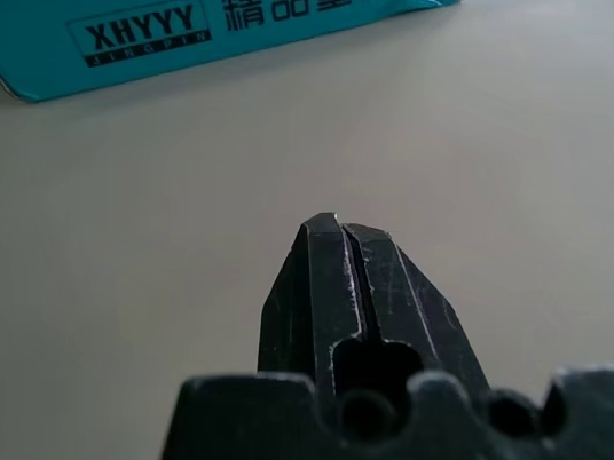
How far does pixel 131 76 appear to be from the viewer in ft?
0.78

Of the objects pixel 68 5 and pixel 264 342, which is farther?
pixel 68 5

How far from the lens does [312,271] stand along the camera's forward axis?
0.07 meters

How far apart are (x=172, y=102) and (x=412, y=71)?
0.400ft

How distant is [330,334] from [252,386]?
0.041ft

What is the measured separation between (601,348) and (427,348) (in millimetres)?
93

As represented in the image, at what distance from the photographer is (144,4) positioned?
20.8 cm

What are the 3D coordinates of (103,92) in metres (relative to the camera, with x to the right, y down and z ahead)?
(-0.108, -0.073, 0.236)

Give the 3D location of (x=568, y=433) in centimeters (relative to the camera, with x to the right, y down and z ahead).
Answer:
(3.0, 2.3, 5.2)

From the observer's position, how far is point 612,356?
12.5 cm

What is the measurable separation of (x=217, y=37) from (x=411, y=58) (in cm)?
10.2

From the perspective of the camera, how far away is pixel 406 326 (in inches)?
2.57

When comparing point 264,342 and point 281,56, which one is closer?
point 264,342

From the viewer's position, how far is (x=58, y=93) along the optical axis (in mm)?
231

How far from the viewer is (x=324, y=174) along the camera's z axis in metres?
0.18

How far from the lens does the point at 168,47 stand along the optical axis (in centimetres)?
23.0

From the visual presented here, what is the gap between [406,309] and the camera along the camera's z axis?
68mm

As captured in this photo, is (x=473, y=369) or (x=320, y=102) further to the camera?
(x=320, y=102)

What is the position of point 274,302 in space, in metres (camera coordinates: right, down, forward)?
(-0.005, 0.012, 0.073)

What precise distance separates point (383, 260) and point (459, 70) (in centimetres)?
17.7
